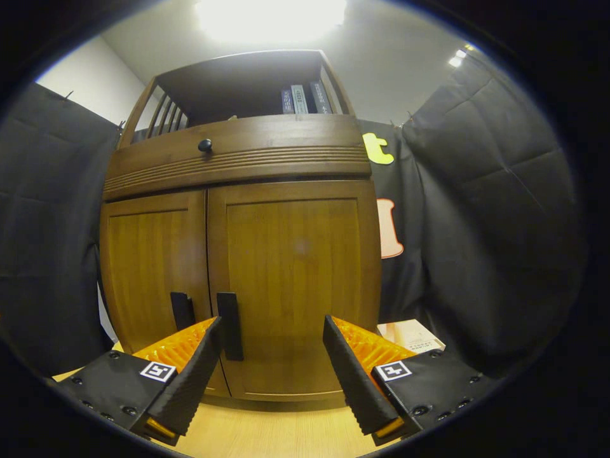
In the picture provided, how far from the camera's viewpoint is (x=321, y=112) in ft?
1.58

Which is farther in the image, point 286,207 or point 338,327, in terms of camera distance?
point 286,207

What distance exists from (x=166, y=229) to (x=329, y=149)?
0.32 m

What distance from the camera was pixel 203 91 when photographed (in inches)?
21.53

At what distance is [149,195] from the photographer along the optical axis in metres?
0.29

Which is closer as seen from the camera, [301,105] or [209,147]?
[209,147]

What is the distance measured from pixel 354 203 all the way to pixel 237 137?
0.787ft

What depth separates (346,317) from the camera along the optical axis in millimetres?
298

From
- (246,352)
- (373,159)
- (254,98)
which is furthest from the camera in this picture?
(373,159)

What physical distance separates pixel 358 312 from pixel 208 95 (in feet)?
3.01

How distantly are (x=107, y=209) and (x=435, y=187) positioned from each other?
1.27m

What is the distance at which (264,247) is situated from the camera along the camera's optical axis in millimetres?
301

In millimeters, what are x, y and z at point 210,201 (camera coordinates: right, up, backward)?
(-150, 50, -299)

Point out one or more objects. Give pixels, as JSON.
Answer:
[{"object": "tabletop", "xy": [272, 432]}]

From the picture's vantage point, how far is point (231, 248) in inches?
11.64

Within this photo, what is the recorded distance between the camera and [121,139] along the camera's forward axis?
31.4cm

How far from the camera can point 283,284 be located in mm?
298

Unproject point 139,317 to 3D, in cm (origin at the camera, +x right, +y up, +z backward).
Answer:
(-31.4, -19.8, -26.3)
